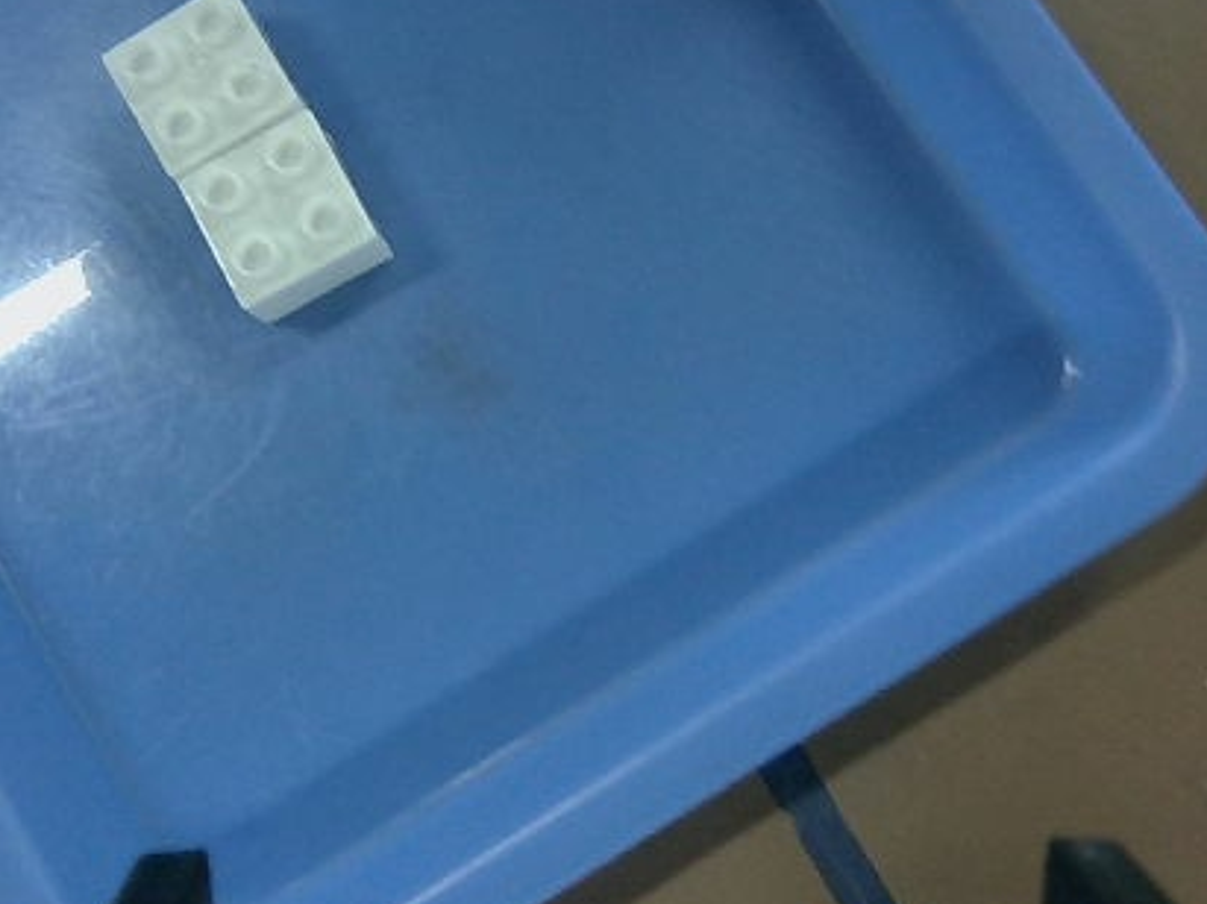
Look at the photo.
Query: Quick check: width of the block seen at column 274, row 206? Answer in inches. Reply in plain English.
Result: About 1.2 inches.
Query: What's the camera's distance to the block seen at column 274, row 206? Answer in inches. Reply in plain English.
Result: Depth: 11.1 inches.
